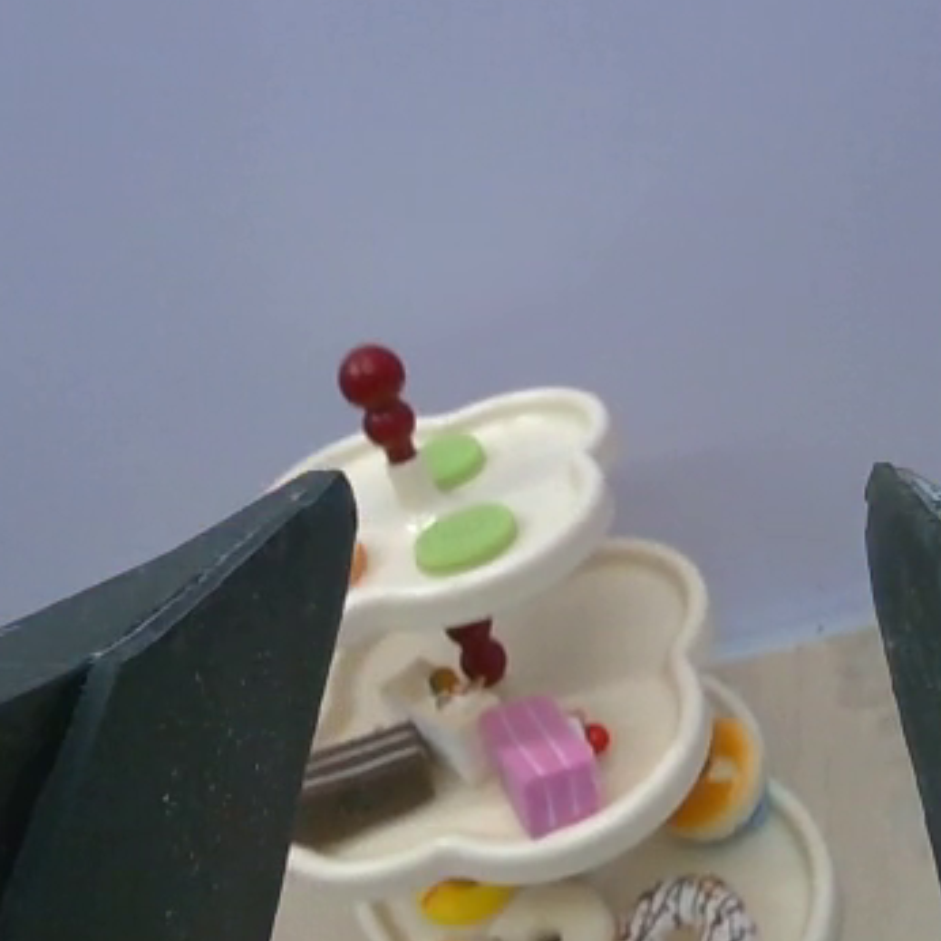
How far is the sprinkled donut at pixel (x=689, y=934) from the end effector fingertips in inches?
17.2 in, roughly.
